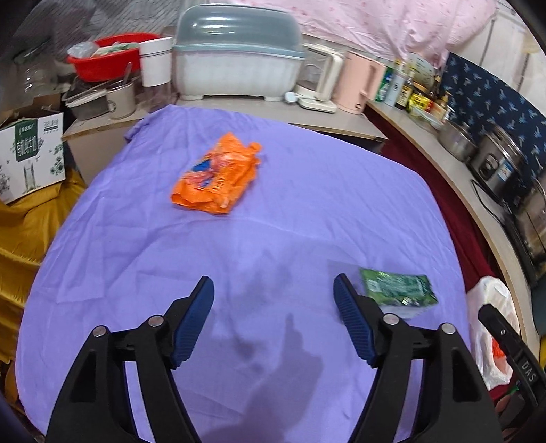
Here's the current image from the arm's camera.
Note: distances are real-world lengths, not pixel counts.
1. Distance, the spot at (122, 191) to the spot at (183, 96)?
About 44.1 cm, straight-line.
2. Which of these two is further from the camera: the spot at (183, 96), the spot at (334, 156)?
The spot at (183, 96) is deeper.
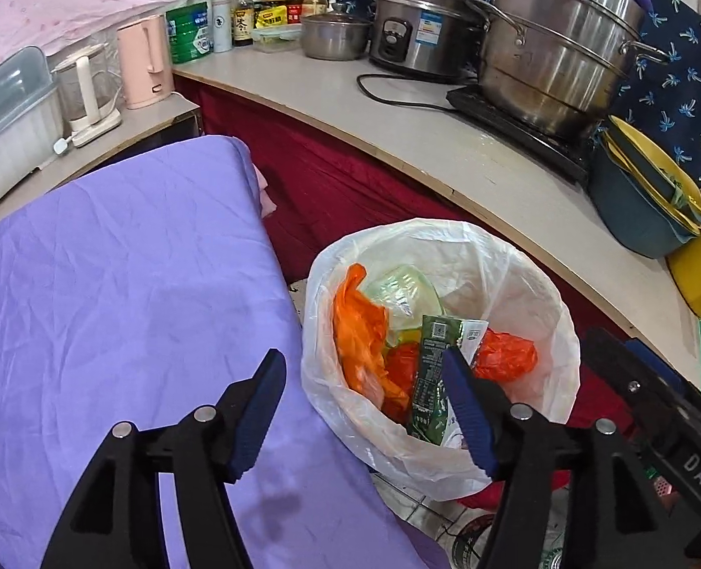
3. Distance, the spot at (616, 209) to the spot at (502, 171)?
About 19.1 cm, straight-line.
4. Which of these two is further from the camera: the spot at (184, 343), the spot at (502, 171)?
The spot at (502, 171) is deeper.
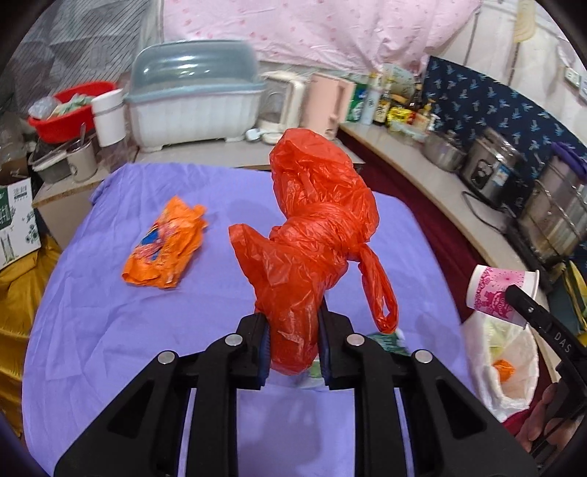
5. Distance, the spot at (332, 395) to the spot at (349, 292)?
About 14.5 cm, straight-line.
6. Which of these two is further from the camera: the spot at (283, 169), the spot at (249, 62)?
The spot at (249, 62) is deeper.
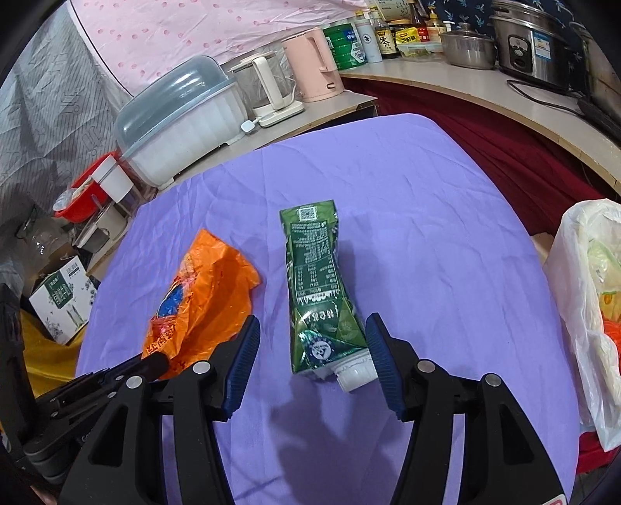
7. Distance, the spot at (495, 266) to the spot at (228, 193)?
About 36.2 cm, straight-line.
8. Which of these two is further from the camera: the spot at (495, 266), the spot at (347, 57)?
The spot at (347, 57) is deeper.
